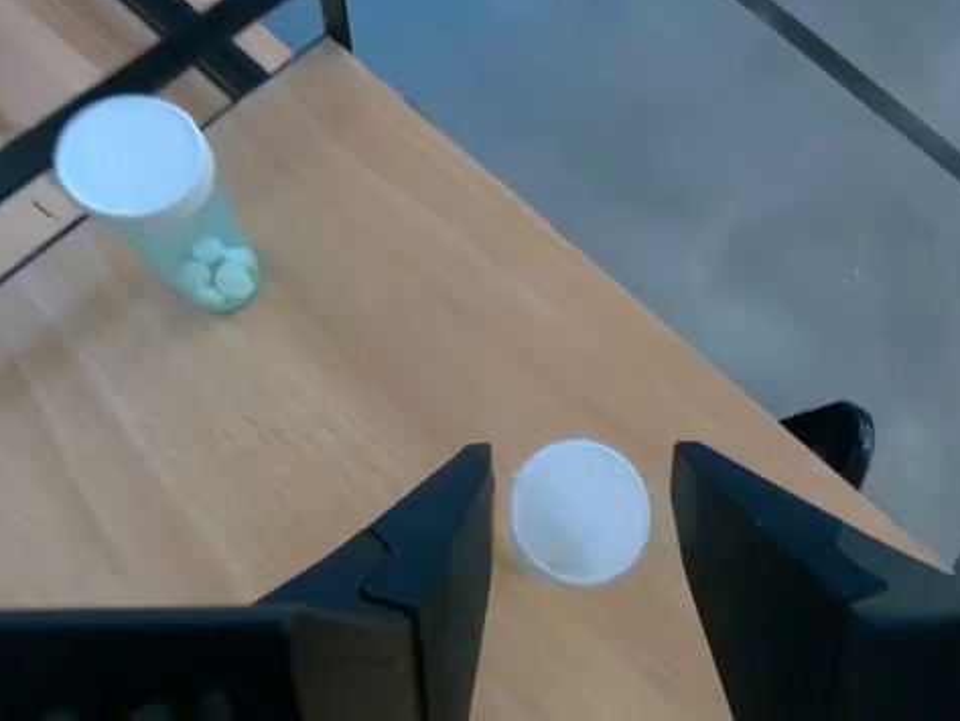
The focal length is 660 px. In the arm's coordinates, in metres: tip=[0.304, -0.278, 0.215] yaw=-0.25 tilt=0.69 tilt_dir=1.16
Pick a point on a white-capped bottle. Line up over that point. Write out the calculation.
White-capped bottle: pixel (579, 510)
Going straight down, the gripper lands at: (577, 479)
Offset right in the image ≈ 0.000 m
Offset up in the image ≈ -0.006 m
Image right, in the arm's axes = (cos(yaw), sin(yaw)) = (cos(-0.25), sin(-0.25)) = (0.969, -0.247)
Image up, in the arm's axes = (-sin(yaw), cos(yaw)) = (0.247, 0.969)
Move = offset right · image right + offset up · image up = 0.000 · (0.969, -0.247) + (-0.006) · (0.247, 0.969) = (-0.001, -0.006) m
New position = tip + move = (0.304, -0.278) + (-0.001, -0.006) = (0.303, -0.284) m
Distance to move = √((-0.001)² + (-0.006)²) = 0.006 m
Lined up to begin with (within 0.02 m)? 0.006 < 0.02, so yes
